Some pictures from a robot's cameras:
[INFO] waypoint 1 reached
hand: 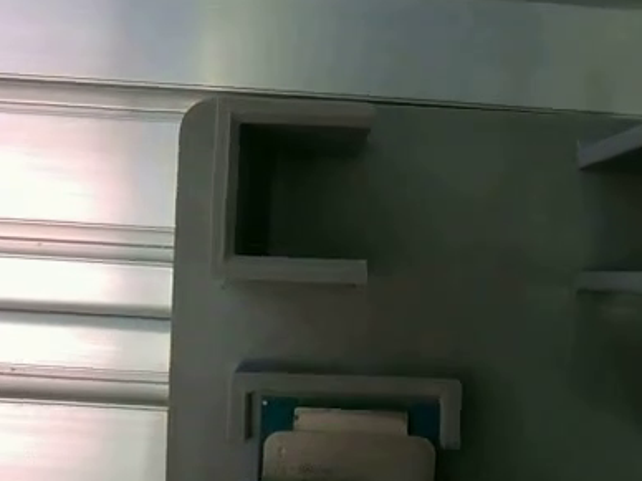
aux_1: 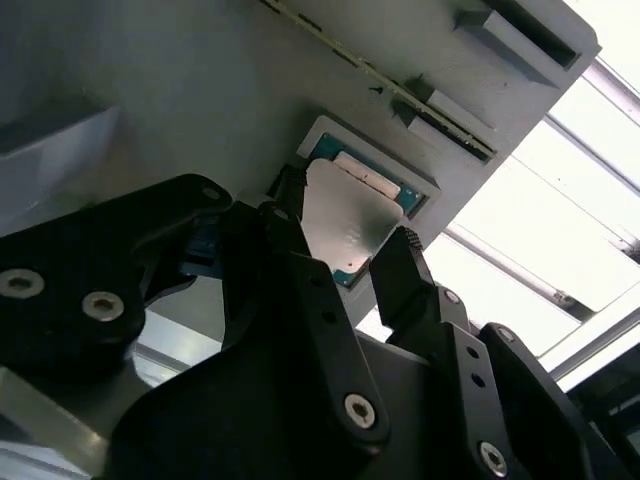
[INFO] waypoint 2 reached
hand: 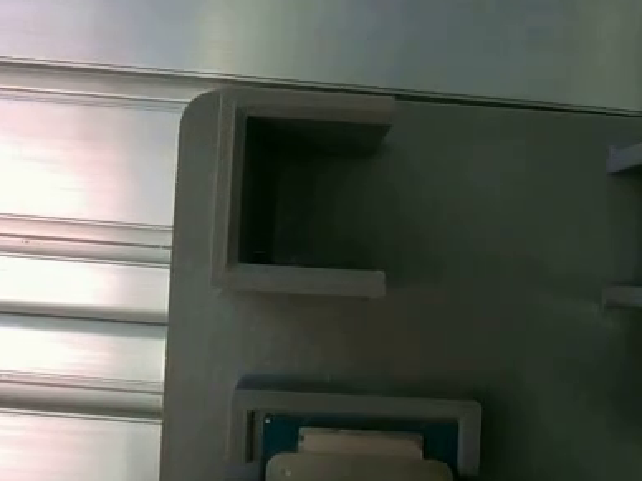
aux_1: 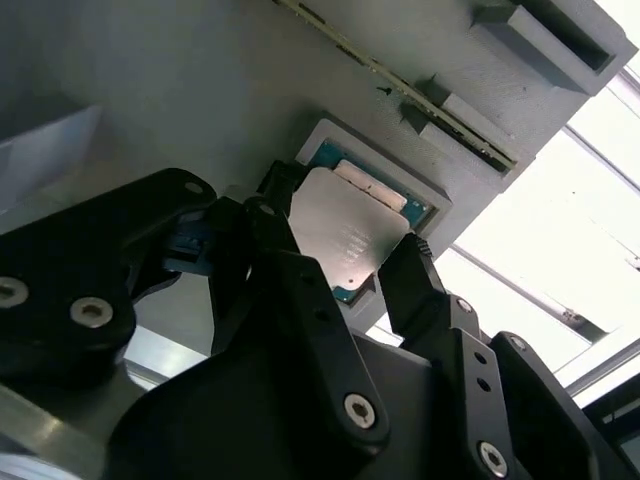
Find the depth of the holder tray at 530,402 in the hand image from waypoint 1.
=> 175 mm
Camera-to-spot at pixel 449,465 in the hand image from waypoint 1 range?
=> 173 mm
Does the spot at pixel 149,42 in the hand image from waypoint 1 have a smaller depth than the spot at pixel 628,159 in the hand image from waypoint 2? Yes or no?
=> no
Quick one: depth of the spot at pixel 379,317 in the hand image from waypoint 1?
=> 174 mm
